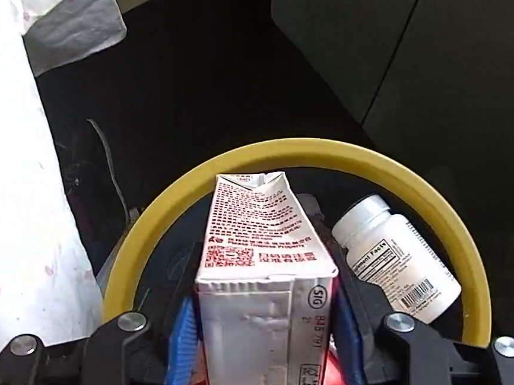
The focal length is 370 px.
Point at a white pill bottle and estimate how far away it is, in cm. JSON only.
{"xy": [387, 253], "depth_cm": 18.7}
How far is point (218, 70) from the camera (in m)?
0.99
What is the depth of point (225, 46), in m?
1.02
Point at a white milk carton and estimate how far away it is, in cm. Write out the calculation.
Position in the image: (266, 272)
Opposite edges: (198, 293), (333, 285)
Span in pixels = √((333 - 198)² + (293 - 285)²) = 135 px
Physical span ≈ 3.5 cm
Distance = focal length × physical span / span in pixels = 370 × 3.5 / 135 = 9.6 cm
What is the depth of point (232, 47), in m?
1.01
